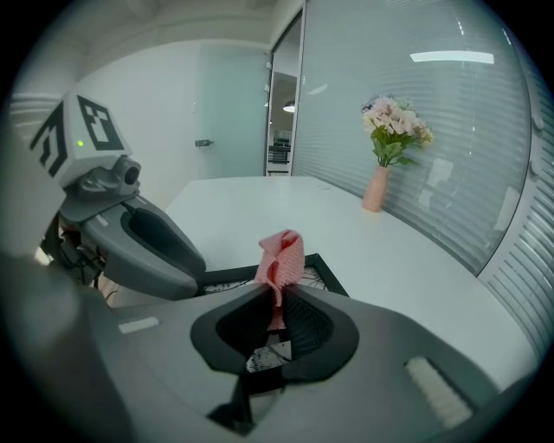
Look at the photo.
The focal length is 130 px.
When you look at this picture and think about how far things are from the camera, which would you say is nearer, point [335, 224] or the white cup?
This photo doesn't show any white cup.
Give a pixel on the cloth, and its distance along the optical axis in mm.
[283, 252], 112 millimetres
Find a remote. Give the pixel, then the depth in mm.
This photo doesn't show any remote.
